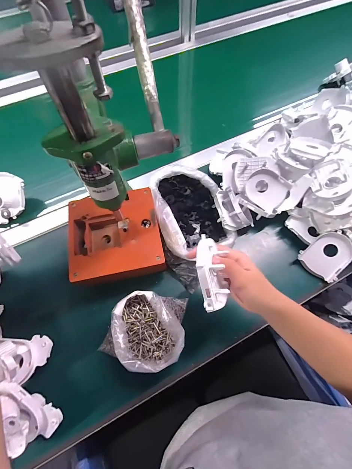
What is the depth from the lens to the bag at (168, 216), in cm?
45.6
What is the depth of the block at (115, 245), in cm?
40.5
